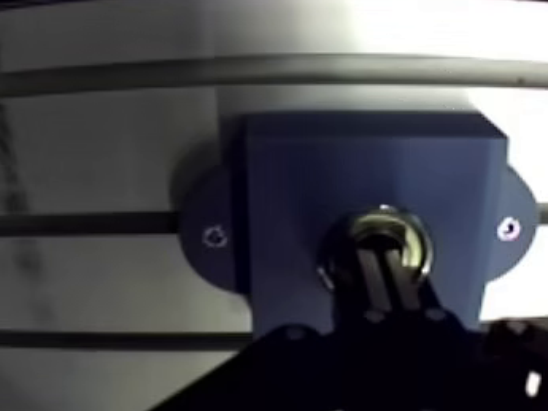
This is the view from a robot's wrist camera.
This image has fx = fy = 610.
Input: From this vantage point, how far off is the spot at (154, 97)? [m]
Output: approx. 0.181 m
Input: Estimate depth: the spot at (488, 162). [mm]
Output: approx. 167 mm
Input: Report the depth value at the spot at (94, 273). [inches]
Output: approx. 8.2 in
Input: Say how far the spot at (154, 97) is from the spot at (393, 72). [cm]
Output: approx. 7.4 cm
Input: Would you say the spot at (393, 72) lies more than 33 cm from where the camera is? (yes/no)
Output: no
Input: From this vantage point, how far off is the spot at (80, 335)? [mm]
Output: approx. 226 mm
